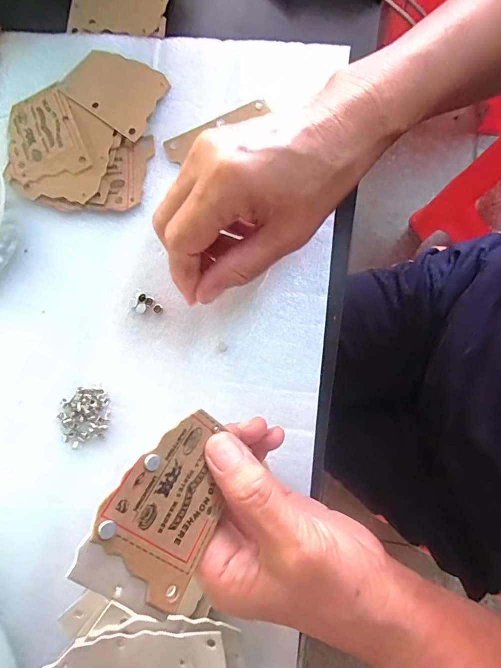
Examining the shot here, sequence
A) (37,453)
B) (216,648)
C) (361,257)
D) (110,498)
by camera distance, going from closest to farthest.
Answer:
(110,498) → (216,648) → (37,453) → (361,257)

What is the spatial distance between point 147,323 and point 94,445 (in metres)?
0.087

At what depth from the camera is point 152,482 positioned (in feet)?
0.579

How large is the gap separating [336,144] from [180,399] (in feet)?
0.574

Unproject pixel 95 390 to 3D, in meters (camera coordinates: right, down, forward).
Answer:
(-0.103, 0.037, 0.264)

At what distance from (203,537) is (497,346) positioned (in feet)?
0.848

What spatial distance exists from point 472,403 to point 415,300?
13.2 cm

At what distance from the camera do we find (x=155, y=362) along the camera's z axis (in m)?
0.268

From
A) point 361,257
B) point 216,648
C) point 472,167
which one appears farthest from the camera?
point 361,257

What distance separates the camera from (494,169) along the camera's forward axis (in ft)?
2.330

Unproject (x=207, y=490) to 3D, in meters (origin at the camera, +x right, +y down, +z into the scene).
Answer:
(-0.021, 0.076, 0.193)

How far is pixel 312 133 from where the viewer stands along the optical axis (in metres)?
0.190

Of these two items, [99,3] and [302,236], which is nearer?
[302,236]

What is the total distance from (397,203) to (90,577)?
1.078 metres

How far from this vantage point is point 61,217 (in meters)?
0.284

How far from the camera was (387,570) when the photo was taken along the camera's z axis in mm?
199

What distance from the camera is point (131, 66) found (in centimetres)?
29.8

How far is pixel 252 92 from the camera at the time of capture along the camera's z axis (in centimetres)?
28.6

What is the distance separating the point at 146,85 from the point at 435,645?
38.4cm

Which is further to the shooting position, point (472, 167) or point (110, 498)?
point (472, 167)

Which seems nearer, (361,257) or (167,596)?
(167,596)

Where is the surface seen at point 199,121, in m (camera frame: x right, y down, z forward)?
(-0.037, -0.153, 0.287)

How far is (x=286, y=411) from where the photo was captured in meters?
0.255
